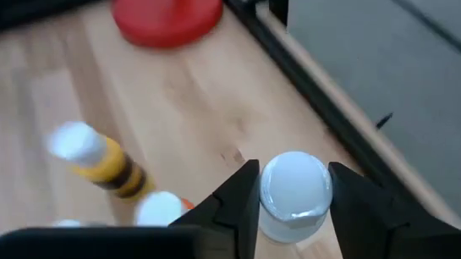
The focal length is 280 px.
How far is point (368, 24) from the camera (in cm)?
169.2
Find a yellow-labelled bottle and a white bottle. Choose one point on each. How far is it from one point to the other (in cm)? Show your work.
Yellow-labelled bottle: at (104, 165), depth ≈ 20.1 cm
White bottle: at (296, 188), depth ≈ 9.6 cm
Gap across the image ≈ 13.1 cm
Depth gap = 20.1 - 9.6 = 10.5 cm
Total distance = sqrt(gap across the image^2 + depth gap^2) = sqrt(13.1^2 + 10.5^2) = 16.8 cm
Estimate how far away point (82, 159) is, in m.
0.185
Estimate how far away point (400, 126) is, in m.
1.324
